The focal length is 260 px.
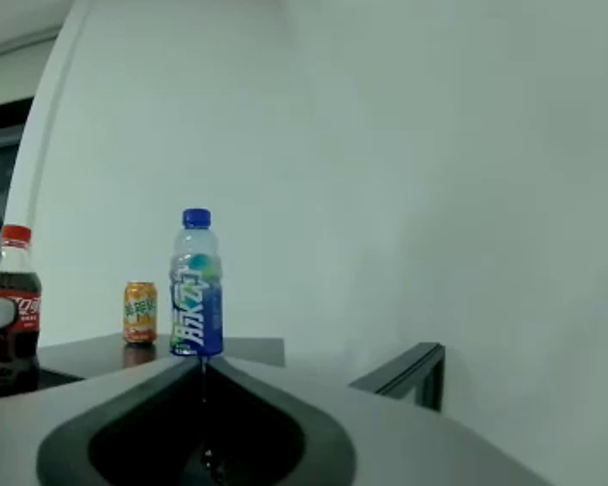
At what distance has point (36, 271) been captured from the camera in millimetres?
472

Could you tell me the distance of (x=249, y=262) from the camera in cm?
67.9

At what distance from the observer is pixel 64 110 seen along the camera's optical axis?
56.9 cm

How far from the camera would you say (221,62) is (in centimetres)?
78.4

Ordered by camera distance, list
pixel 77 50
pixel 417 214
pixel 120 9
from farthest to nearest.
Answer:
pixel 120 9 → pixel 77 50 → pixel 417 214

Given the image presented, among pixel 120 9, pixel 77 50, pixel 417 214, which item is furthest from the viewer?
pixel 120 9

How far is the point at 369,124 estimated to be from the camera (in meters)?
0.640

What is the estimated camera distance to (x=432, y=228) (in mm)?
508

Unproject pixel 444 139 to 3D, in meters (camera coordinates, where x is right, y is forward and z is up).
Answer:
(0.265, 0.464, 0.181)

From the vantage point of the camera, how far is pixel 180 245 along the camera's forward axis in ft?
0.992

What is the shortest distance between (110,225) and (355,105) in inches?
29.57

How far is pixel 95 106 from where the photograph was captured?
60.9cm

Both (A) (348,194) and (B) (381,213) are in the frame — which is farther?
(A) (348,194)

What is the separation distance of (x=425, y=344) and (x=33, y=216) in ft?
3.359

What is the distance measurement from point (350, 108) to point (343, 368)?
70.4 cm

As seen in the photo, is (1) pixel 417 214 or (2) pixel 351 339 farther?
(2) pixel 351 339

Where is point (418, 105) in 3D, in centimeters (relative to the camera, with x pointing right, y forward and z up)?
(24.4, 50.0, 26.7)

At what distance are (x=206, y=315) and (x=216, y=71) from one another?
0.864 m

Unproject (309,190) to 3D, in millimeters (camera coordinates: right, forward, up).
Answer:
(18, 775, 153)

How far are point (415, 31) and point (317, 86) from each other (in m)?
0.418

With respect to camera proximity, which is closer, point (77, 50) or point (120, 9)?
point (77, 50)

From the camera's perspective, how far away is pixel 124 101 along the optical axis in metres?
0.645

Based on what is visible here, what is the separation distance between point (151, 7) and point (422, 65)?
3.739 ft
